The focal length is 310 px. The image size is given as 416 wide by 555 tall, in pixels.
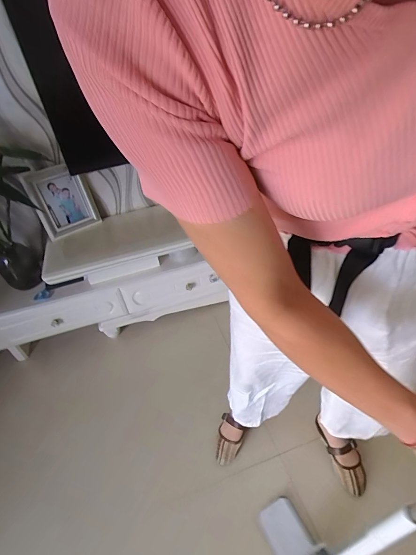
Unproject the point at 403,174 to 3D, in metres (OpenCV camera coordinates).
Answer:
(0.142, -0.075, 0.225)

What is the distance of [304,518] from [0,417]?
4.057 ft

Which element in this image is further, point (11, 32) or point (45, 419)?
point (45, 419)

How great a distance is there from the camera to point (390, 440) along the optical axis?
0.961m

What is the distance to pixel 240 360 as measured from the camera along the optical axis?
0.720 metres

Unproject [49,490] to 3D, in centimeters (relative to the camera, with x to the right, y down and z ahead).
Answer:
(-68.3, 92.0, 133.1)

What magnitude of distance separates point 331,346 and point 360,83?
23.7cm

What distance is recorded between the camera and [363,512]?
881 millimetres

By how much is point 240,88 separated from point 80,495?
173.3cm

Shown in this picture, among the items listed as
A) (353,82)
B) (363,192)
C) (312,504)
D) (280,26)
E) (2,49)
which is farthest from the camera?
(2,49)

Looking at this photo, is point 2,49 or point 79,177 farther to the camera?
point 79,177

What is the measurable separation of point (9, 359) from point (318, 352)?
152.8cm

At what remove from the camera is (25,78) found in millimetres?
1095

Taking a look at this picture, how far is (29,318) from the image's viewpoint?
1.211 meters

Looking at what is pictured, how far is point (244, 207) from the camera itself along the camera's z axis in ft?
0.805

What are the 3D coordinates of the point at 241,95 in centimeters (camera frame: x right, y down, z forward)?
(1.9, -10.7, 18.1)

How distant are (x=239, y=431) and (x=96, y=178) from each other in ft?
3.767

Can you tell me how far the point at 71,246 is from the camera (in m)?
1.311

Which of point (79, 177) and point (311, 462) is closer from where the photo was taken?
point (311, 462)

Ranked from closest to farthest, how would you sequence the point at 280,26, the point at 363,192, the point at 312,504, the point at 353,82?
the point at 280,26
the point at 353,82
the point at 363,192
the point at 312,504

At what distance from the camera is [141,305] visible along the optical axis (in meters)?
1.398

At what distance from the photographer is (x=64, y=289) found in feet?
3.970

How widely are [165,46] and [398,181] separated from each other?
0.607ft
